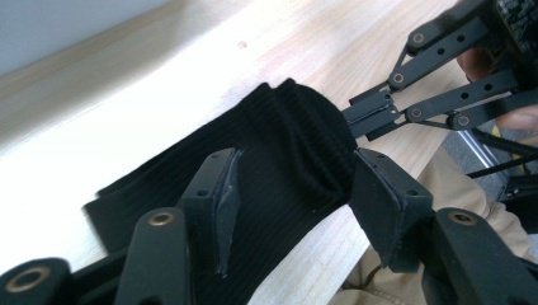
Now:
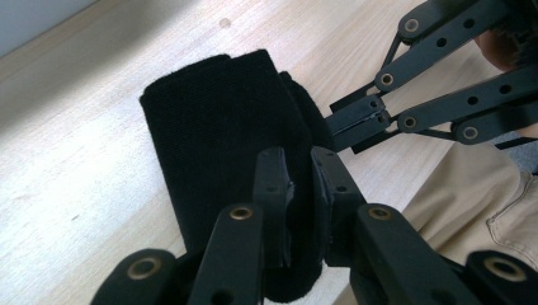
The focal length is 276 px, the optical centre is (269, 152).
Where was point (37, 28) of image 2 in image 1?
[84, 35]
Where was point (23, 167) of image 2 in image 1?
[57, 156]
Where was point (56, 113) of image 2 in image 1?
[91, 110]
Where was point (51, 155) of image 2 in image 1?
[83, 147]
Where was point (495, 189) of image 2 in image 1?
[466, 207]
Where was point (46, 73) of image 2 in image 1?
[85, 74]
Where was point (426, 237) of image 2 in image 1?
hidden
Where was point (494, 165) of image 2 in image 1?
[464, 185]
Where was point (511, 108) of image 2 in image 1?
moved
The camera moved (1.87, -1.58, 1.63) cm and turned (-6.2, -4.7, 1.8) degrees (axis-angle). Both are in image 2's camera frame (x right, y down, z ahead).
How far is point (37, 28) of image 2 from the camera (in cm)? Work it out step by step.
Same point in image 1: (84, 35)
Lens distortion: small
Without the rotation = (84, 35) rotated by (6.2, 4.7, -1.8) degrees = (103, 11)
Shift in x = 103 − 37 = 66 px
Pixels from centre = 103 − 269 = -166 px
Depth = (focal length × move right − pixels from centre × move ahead) / shift = (276 × 1.87 − (-166) × 1.63) / 66 = (516.12 − (-270.58)) / 66 = 786.7 / 66 = 11.9 cm
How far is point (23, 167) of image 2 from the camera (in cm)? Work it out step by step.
Same point in image 1: (57, 156)
Lens distortion: small
Without the rotation = (57, 156) rotated by (6.2, 4.7, -1.8) degrees = (90, 133)
Shift in x = 90 − 23 = 67 px
Pixels from centre = 90 − 269 = -179 px
Depth = (focal length × move right − pixels from centre × move ahead) / shift = (276 × 1.87 − (-179) × 1.63) / 67 = (516.12 − (-291.77)) / 67 = 807.89 / 67 = 12.1 cm
